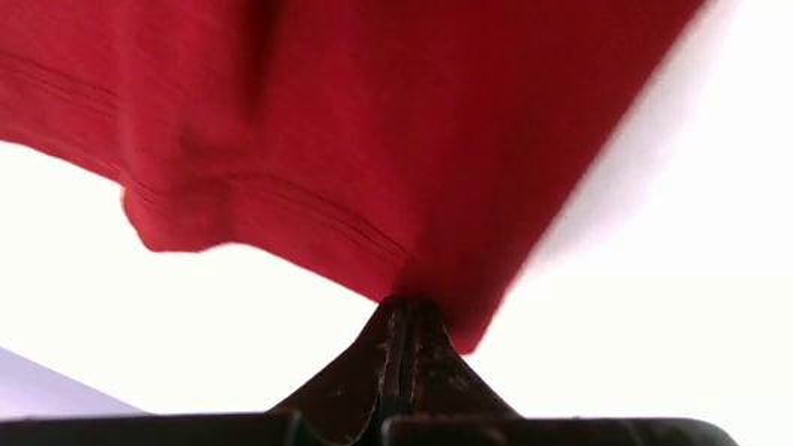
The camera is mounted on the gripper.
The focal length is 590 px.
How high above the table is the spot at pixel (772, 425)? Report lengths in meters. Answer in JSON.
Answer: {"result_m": 0.000}
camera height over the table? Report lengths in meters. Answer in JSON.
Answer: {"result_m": 0.087}
